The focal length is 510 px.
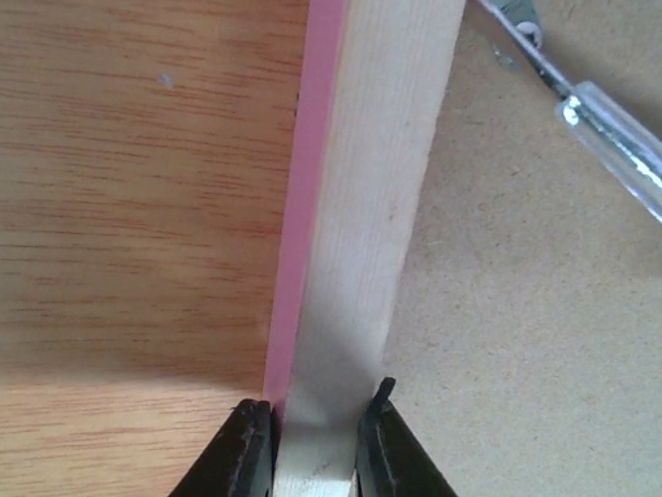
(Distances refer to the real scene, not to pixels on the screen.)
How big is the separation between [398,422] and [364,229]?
32 mm

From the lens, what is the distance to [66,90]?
0.072 m

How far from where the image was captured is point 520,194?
97mm

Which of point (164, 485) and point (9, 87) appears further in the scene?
point (164, 485)

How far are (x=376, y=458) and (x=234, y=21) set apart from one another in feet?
0.213

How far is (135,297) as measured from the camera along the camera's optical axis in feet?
0.292

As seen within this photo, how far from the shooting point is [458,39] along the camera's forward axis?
0.267ft

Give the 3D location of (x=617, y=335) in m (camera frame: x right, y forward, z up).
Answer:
(0.066, 0.119, -0.020)

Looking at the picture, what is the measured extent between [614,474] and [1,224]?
0.532ft

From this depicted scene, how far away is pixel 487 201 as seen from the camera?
9.6cm

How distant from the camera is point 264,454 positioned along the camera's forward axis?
3.15 inches

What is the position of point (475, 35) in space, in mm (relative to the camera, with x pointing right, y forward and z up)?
(23, 82, 34)

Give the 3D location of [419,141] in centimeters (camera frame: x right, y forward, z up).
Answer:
(1.2, 6.7, 1.4)

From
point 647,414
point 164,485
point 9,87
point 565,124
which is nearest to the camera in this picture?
point 9,87

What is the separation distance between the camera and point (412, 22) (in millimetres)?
61

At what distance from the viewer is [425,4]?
61 mm

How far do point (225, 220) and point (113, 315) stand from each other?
2.7cm

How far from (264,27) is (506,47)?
0.039 m

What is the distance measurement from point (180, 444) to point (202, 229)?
0.165ft

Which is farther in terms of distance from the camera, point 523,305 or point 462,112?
point 523,305

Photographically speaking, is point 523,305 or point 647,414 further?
point 647,414

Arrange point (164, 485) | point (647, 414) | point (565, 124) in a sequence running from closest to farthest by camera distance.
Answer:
point (565, 124), point (164, 485), point (647, 414)

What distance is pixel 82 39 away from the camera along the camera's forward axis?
0.069 meters
